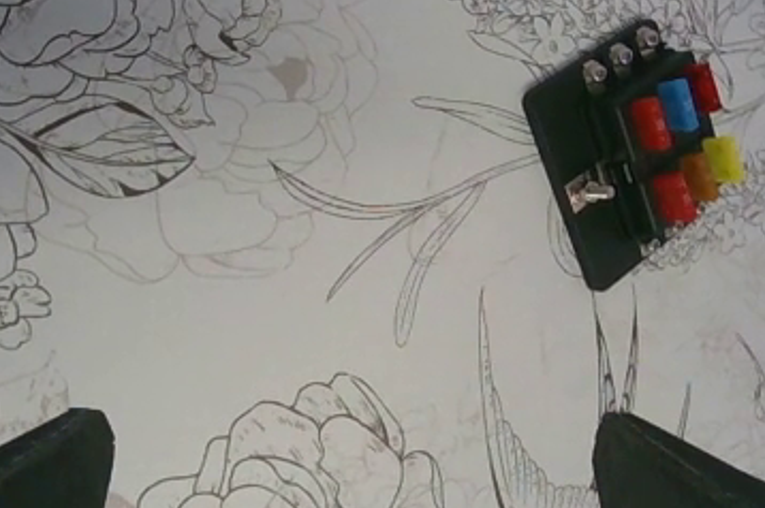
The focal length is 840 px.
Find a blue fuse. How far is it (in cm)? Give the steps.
Pixel: (680, 109)
Edge pixels: (671, 82), (686, 131)
Apparent span = sqrt((686 - 671)^2 + (131 - 82)^2) = 51 px
Physical span: about 1.8 cm
Depth = focal length * physical span / apparent span = 840 * 1.8 / 51 = 29.6 cm
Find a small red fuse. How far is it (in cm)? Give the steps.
Pixel: (674, 201)
Edge pixels: (661, 173), (684, 226)
Apparent span = sqrt((684 - 661)^2 + (226 - 173)^2) = 58 px
Physical span: about 2.2 cm
Depth = focal length * physical span / apparent span = 840 * 2.2 / 58 = 31.9 cm
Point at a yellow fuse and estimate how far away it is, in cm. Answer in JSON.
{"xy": [723, 152], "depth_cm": 31.7}
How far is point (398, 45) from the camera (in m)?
0.273
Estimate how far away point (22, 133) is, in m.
0.222
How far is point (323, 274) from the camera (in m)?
0.274
